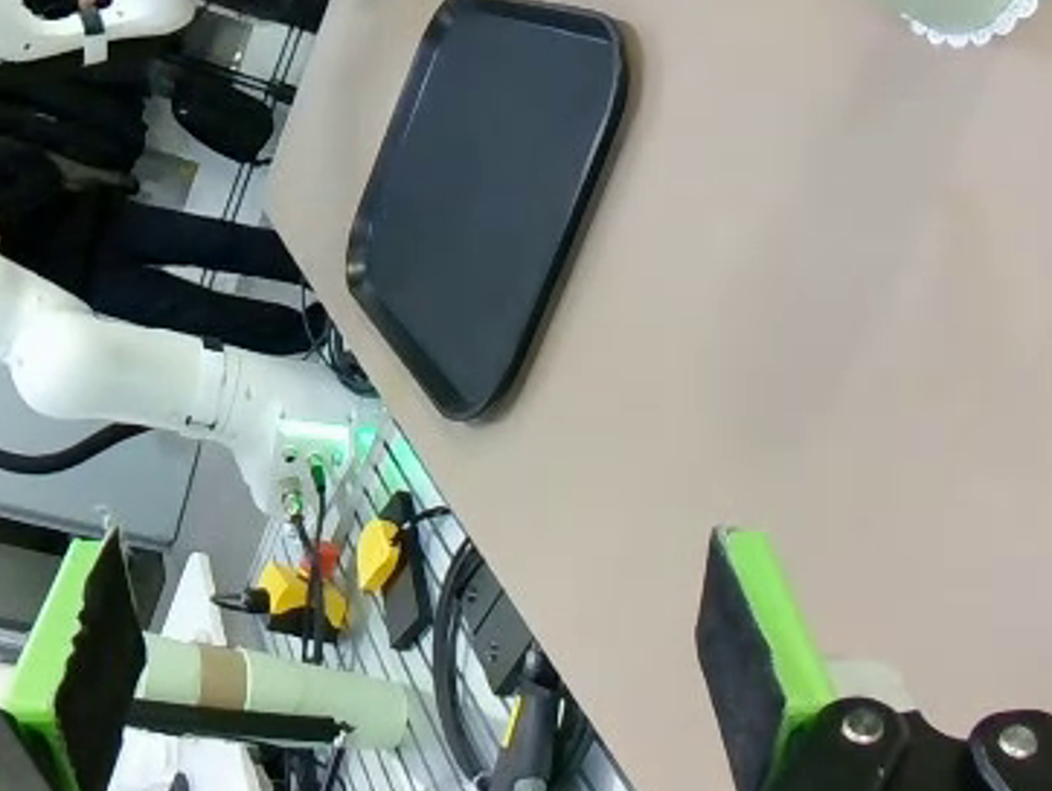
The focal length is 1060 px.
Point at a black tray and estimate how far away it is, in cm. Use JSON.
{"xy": [512, 100], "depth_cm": 71.2}
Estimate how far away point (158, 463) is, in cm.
469.4
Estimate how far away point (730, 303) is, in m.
0.46
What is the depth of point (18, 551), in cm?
530.3
